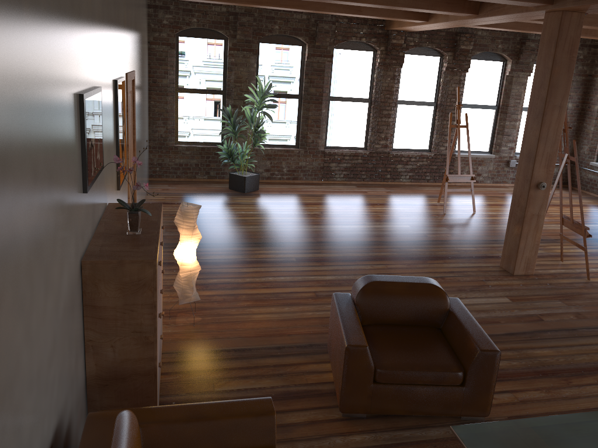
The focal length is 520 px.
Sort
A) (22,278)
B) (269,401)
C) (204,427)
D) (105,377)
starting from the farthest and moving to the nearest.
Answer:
(105,377) > (269,401) > (204,427) > (22,278)

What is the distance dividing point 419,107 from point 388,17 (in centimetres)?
309

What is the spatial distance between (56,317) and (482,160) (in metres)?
10.5

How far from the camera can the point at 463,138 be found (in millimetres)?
11263

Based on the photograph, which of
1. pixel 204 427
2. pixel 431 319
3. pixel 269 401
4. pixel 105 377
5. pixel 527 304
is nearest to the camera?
pixel 204 427

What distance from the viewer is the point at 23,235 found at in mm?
1770

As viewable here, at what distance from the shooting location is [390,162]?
1085 cm

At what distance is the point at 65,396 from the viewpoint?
8.14 feet

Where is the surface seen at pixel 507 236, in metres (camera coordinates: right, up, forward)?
(2.61, -0.46, 6.46)

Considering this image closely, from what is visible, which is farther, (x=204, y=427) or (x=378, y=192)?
(x=378, y=192)

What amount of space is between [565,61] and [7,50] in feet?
18.9

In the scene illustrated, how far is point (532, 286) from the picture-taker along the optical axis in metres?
6.05

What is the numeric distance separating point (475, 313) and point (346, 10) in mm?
4996

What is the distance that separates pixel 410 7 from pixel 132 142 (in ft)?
12.9

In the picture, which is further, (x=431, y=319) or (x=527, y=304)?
(x=527, y=304)

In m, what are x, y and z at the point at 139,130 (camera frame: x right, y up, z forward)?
(-2.24, 0.98, 7.29)

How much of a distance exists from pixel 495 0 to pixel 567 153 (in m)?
2.08

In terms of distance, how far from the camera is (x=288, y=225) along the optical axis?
769cm

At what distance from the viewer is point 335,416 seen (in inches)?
140

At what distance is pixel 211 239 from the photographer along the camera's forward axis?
6.87 meters

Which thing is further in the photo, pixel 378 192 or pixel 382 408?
pixel 378 192

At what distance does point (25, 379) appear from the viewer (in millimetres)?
1818

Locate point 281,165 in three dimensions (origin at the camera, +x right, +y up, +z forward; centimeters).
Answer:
(-35, 69, 1036)
